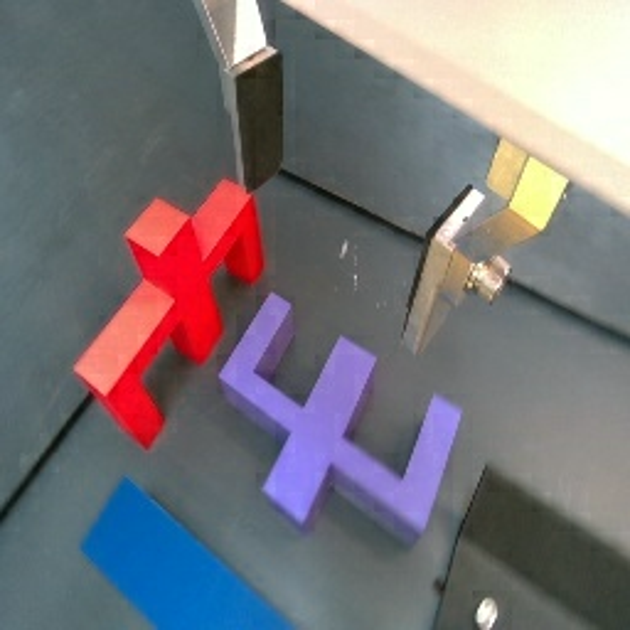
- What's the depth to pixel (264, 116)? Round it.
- 0.14 m
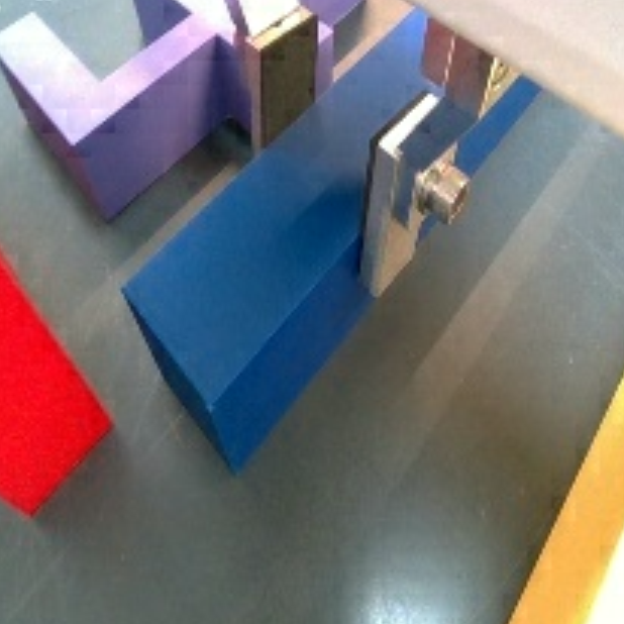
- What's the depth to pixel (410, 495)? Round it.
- 0.14 m
